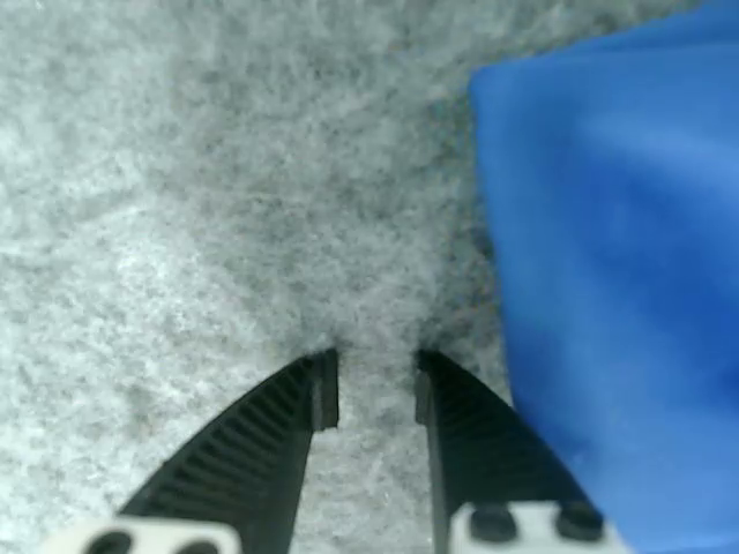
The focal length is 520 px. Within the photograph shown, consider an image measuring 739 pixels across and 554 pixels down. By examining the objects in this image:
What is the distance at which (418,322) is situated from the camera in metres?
0.14

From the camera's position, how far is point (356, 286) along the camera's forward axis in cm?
13.4

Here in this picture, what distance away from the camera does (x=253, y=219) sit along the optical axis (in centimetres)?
12.5

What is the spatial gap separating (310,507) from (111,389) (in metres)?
0.07

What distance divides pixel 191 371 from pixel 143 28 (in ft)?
0.28

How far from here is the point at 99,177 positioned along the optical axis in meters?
0.12

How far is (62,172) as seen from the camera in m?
0.12

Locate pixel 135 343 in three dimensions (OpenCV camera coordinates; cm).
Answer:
(-5.9, 1.9, 13.9)

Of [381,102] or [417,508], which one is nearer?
[381,102]

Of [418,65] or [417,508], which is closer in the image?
[418,65]

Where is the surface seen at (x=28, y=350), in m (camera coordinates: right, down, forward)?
(-0.088, 0.021, 0.140)

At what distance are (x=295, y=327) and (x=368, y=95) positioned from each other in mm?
61

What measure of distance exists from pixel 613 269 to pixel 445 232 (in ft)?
0.13

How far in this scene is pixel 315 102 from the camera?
4.46 inches

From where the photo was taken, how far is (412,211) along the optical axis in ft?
0.41

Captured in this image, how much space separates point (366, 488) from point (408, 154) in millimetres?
104

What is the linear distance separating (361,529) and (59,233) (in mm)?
125

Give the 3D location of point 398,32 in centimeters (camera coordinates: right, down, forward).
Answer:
(0.8, -4.9, 10.7)

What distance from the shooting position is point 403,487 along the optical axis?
6.44 inches

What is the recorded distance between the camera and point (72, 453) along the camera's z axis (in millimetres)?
156
